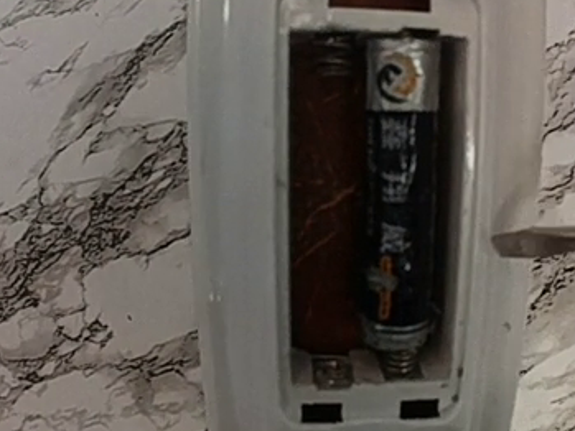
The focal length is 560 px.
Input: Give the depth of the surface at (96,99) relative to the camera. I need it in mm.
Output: 248mm
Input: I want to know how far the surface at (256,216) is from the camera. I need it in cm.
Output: 6.9cm
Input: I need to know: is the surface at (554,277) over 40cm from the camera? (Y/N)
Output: N
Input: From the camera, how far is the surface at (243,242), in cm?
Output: 7.0cm
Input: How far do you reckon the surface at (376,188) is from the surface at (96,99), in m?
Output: 0.210m
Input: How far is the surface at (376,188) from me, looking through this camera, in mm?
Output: 72mm
